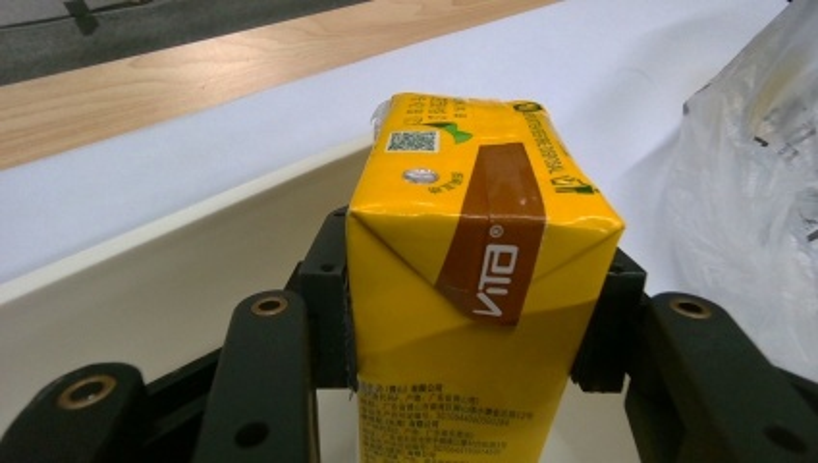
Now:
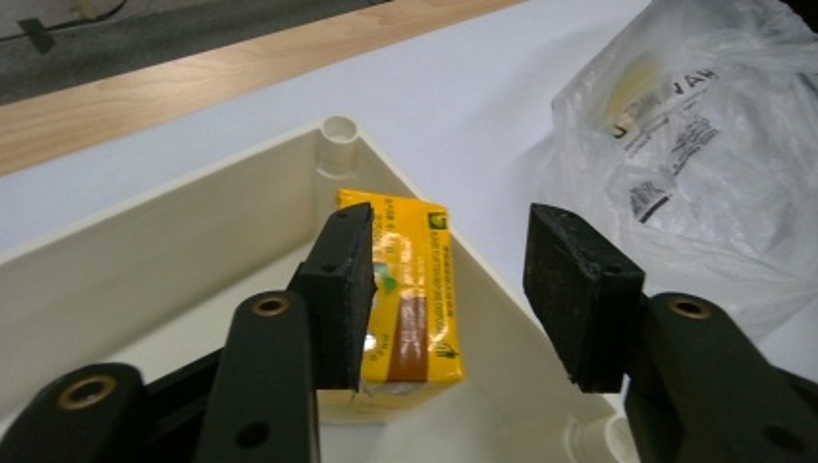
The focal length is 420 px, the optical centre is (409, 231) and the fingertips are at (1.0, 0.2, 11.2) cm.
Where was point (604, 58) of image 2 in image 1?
[765, 48]
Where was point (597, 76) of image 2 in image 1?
[758, 71]
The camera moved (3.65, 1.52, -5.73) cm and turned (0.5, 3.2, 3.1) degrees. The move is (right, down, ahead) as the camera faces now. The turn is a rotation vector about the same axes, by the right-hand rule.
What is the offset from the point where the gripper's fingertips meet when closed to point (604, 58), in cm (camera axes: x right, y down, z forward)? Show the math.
In image 1: (765, 48)
Lens distortion: small
With the camera's turn undone = (765, 48) rotated by (-0.5, -3.2, -3.1) degrees = (716, 43)
Shift in x = 716 - 604 = 112 px
Pixels from centre = 716 - 409 = 307 px
Depth = (focal length * move right - pixels from centre * move ahead) / shift = (420 * 3.65 - 307 * (-5.73)) / 112 = (1533 - (-1759.11)) / 112 = 3292.11 / 112 = 29.4 cm
Right of the camera ≈ 13.8 cm
Down from the camera ≈ -12.2 cm
Offset = (right, down, depth) - fingertips = (13.8, -12.2, 29.4) - (1.0, 0.2, 11.2) = (12.8, -12.4, 18.2) cm
If I closed now, would that point be between the fingertips? no
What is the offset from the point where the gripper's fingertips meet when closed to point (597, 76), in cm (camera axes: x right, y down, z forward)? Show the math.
In image 1: (758, 71)
Lens distortion: small
With the camera's turn undone = (758, 71) rotated by (-0.5, -3.2, -3.1) degrees = (711, 65)
Shift in x = 711 - 597 = 114 px
Pixels from centre = 711 - 409 = 302 px
Depth = (focal length * move right - pixels from centre * move ahead) / shift = (420 * 3.65 - 302 * (-5.73)) / 114 = (1533 - (-1730.46)) / 114 = 3263.46 / 114 = 28.6 cm
Right of the camera ≈ 12.9 cm
Down from the camera ≈ -10.7 cm
Offset = (right, down, depth) - fingertips = (12.9, -10.7, 28.6) - (1.0, 0.2, 11.2) = (11.9, -10.9, 17.4) cm
If I closed now, would that point be between the fingertips? no
